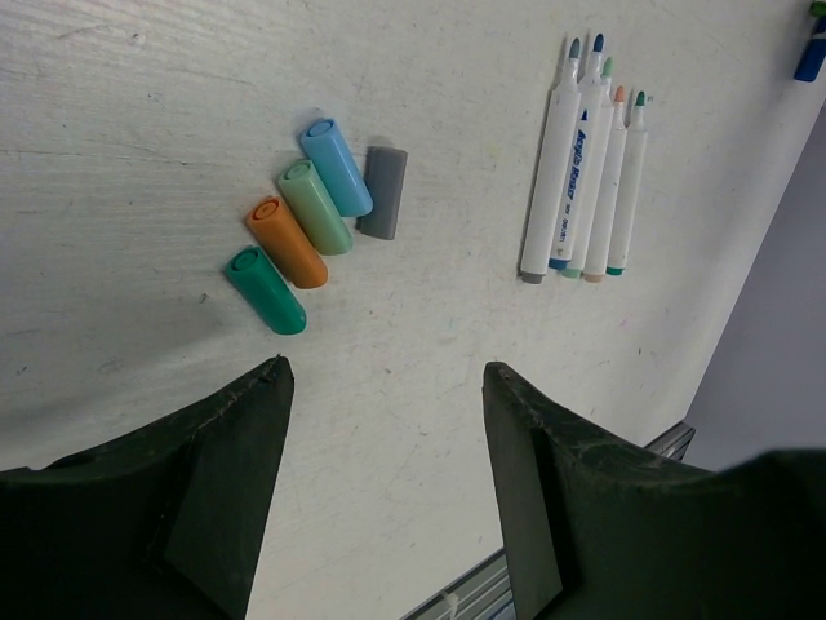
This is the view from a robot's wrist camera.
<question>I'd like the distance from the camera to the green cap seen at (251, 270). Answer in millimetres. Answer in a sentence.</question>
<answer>From the lens, the green cap seen at (251, 270) is about 149 millimetres away.</answer>
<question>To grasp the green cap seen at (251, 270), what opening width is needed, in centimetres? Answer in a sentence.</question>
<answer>From the image, the width of the green cap seen at (251, 270) is estimated at 1.2 centimetres.</answer>
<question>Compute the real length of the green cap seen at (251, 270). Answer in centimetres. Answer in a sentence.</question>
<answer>Based on the photo, the length of the green cap seen at (251, 270) is estimated at 3.1 centimetres.</answer>
